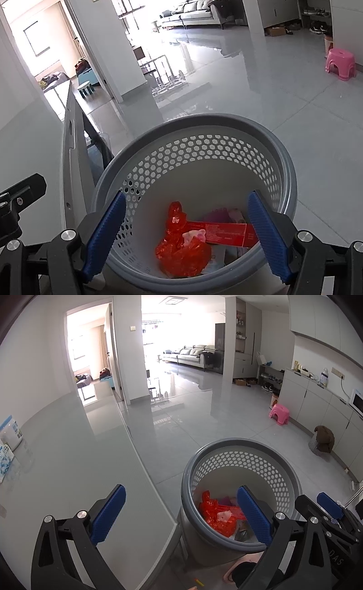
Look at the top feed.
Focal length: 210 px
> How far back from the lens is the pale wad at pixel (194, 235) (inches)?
12.5 in.
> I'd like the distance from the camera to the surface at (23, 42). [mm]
4114 mm.
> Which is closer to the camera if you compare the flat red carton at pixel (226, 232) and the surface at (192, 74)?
The flat red carton at pixel (226, 232).
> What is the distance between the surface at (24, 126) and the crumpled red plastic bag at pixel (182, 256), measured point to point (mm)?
791 mm.
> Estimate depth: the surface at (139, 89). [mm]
2524 mm.
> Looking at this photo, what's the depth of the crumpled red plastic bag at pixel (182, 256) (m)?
0.286 m.
